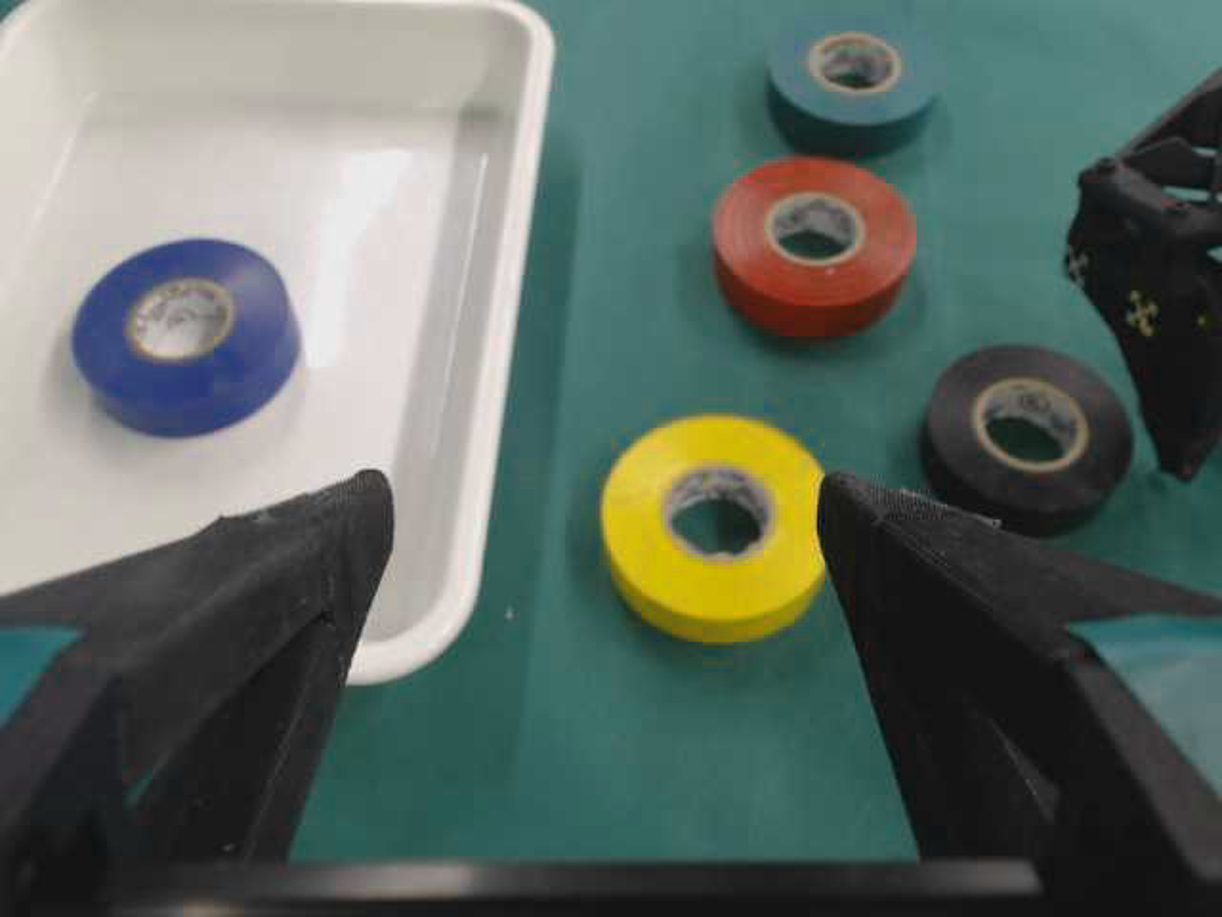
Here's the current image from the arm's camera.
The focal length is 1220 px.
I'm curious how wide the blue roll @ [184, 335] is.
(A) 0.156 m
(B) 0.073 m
(B)
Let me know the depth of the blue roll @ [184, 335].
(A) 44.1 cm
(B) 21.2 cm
(A)
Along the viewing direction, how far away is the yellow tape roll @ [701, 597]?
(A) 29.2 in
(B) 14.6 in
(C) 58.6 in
(B)
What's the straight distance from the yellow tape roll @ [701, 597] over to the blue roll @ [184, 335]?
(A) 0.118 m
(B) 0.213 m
(B)
